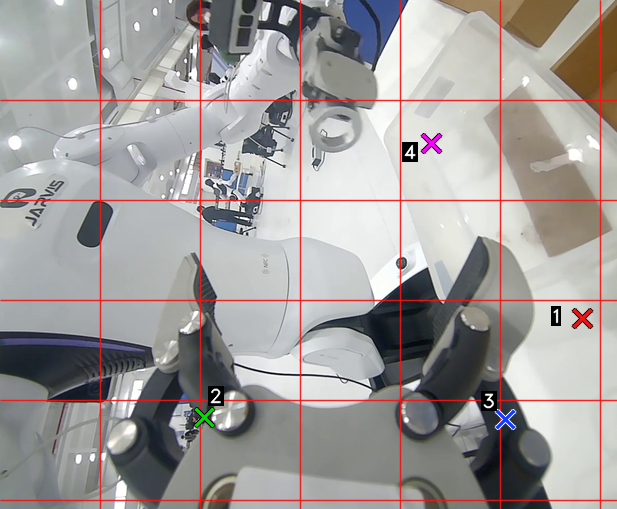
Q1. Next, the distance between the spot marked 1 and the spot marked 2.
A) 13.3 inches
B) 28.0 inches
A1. A

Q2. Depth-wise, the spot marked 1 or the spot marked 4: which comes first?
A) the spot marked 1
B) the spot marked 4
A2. A

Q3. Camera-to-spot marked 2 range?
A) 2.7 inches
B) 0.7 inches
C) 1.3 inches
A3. A

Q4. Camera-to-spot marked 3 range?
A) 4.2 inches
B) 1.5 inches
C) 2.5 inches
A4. C

